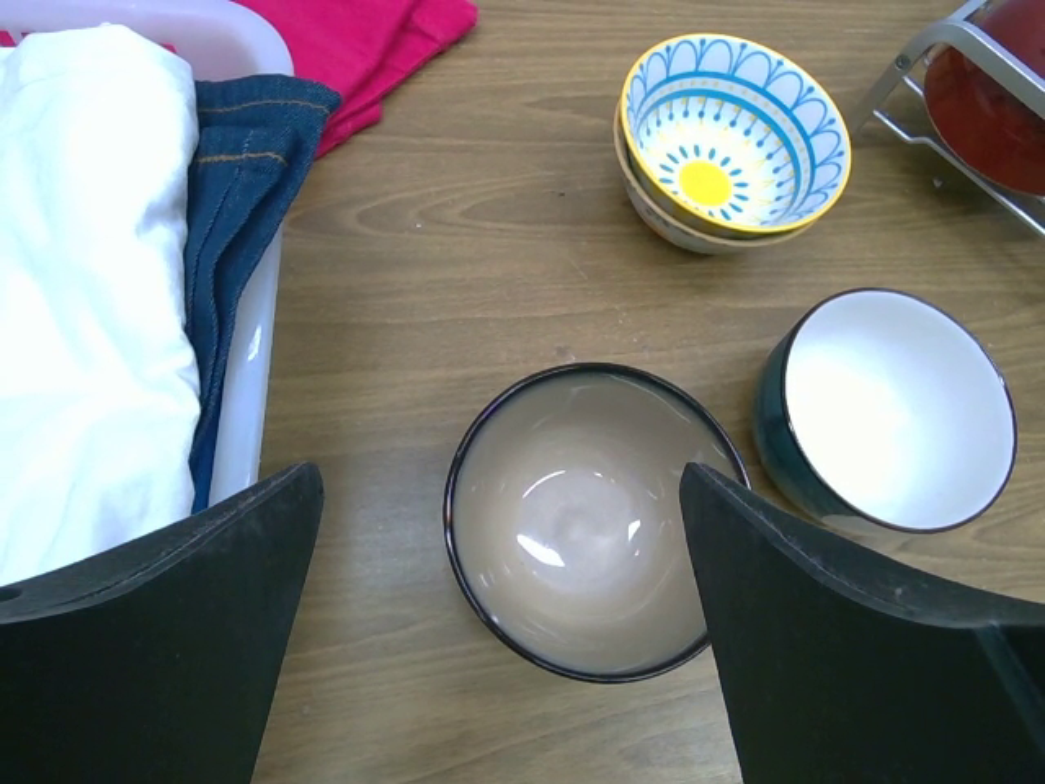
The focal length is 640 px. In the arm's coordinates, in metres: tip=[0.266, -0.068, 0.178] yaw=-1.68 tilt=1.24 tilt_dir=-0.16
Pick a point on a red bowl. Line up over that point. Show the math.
Red bowl: at (991, 131)
Going straight down, the gripper lands at: (477, 548)
Offset right in the image ≈ 0.269 m
Offset up in the image ≈ 0.218 m
Image right, in the arm's axes = (cos(yaw), sin(yaw)) = (cos(-1.68), sin(-1.68)) = (-0.109, -0.994)
Image up, in the arm's axes = (-sin(yaw), cos(yaw)) = (0.994, -0.109)
Move = offset right · image right + offset up · image up = 0.269 · (-0.109, -0.994) + 0.218 · (0.994, -0.109) = (0.187, -0.291) m
New position = tip + move = (0.266, -0.068) + (0.187, -0.291) = (0.453, -0.359) m
Length of the move = √(0.187² + (-0.291)²) = 0.346 m
Lined up before the move (within 0.02 m)? 0.346 ≥ 0.02, so no
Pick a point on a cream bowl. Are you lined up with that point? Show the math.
Cream bowl: at (564, 530)
Going straight down, the gripper lands at: (477, 548)
Offset right in the image ≈ 0.043 m
Offset up in the image ≈ 0.015 m
Image right, in the arm's axes = (cos(yaw), sin(yaw)) = (cos(-1.68), sin(-1.68)) = (-0.109, -0.994)
Image up, in the arm's axes = (-sin(yaw), cos(yaw)) = (0.994, -0.109)
Move = offset right · image right + offset up · image up = 0.043 · (-0.109, -0.994) + 0.015 · (0.994, -0.109) = (0.010, -0.044) m
New position = tip + move = (0.266, -0.068) + (0.010, -0.044) = (0.276, -0.112) m
Length of the move = √(0.010² + (-0.044)²) = 0.045 m
Lined up (within 0.02 m)? 0.045 ≥ 0.02, so no
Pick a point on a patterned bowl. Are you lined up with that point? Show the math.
Patterned bowl: at (738, 139)
Going straight down, the gripper lands at: (477, 548)
Offset right in the image ≈ 0.145 m
Offset up in the image ≈ 0.233 m
Image right, in the arm's axes = (cos(yaw), sin(yaw)) = (cos(-1.68), sin(-1.68)) = (-0.109, -0.994)
Image up, in the arm's axes = (-sin(yaw), cos(yaw)) = (0.994, -0.109)
Move = offset right · image right + offset up · image up = 0.145 · (-0.109, -0.994) + 0.233 · (0.994, -0.109) = (0.216, -0.170) m
New position = tip + move = (0.266, -0.068) + (0.216, -0.170) = (0.482, -0.238) m
Length of the move = √(0.216² + (-0.170)²) = 0.275 m
Lined up (within 0.02 m)? 0.275 ≥ 0.02, so no
